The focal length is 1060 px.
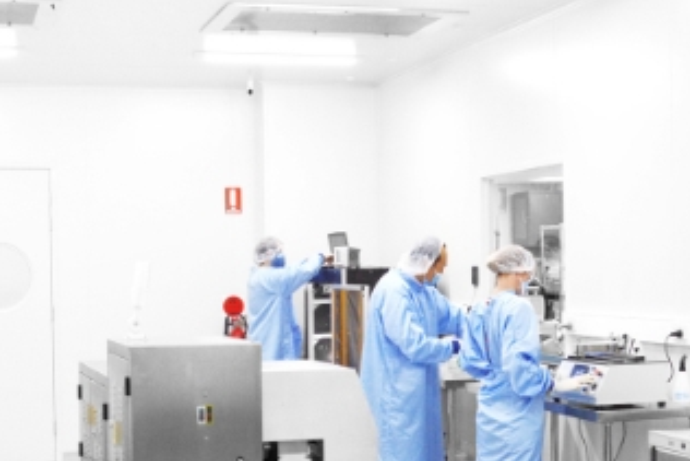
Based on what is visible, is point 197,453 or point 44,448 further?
point 44,448

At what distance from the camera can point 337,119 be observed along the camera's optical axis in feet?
24.8

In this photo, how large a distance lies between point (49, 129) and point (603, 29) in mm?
3753

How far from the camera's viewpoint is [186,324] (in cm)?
746

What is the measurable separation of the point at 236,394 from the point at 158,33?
12.0 ft

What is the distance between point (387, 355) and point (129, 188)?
10.3ft

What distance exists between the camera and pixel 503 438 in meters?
4.26

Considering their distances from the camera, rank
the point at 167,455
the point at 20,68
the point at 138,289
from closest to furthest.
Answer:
the point at 167,455, the point at 138,289, the point at 20,68

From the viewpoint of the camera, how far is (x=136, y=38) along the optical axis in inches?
235

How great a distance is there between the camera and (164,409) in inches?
101

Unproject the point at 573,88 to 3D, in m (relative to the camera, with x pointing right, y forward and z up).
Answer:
(1.09, 5.39, 0.67)

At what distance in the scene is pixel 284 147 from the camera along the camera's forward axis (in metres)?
7.40

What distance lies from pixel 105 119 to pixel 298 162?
136cm

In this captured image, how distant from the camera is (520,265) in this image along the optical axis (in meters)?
4.36

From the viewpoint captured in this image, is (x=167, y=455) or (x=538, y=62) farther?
(x=538, y=62)

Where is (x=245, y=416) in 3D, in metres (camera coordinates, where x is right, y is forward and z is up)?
(-0.25, 2.62, -0.46)

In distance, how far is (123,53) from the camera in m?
6.34

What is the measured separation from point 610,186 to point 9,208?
157 inches

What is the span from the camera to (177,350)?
2584 mm

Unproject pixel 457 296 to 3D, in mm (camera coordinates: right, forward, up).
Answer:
(658, 6412, -394)

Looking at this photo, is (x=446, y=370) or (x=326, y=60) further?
(x=326, y=60)

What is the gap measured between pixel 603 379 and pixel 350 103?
3744 mm

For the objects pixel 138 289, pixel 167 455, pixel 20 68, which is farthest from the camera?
pixel 20 68
